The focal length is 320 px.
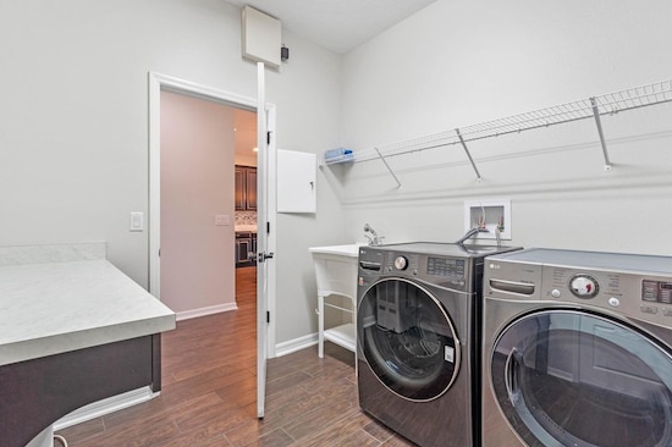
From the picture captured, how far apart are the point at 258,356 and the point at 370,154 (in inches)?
69.8

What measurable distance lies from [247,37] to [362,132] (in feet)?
3.84

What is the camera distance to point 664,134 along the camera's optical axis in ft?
4.77

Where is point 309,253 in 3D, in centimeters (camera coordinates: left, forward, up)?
(24, 279, -26)

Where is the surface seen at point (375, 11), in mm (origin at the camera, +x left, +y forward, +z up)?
(-295, 2358, 1595)

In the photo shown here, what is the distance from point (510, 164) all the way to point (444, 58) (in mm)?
910

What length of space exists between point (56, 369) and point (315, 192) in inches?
90.2

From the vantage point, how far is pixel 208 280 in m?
3.63

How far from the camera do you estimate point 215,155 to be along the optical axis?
12.0 ft

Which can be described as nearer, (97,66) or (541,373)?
(541,373)

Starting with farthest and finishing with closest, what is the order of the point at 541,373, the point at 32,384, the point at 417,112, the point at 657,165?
the point at 417,112
the point at 657,165
the point at 541,373
the point at 32,384

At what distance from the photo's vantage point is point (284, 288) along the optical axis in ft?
8.63

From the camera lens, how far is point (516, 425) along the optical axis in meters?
1.25

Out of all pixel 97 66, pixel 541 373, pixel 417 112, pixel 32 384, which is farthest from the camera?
pixel 417 112

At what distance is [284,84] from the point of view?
2.58m

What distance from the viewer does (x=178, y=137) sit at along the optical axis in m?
3.39

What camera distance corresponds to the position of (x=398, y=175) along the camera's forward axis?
253 centimetres

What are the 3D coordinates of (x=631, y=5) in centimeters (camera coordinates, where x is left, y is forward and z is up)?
(-139, 152, 103)

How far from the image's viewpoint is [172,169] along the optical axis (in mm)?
3379

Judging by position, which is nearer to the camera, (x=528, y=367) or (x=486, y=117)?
(x=528, y=367)

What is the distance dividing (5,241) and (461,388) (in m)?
2.25

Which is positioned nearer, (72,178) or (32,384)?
(32,384)

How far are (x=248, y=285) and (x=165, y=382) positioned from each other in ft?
10.2
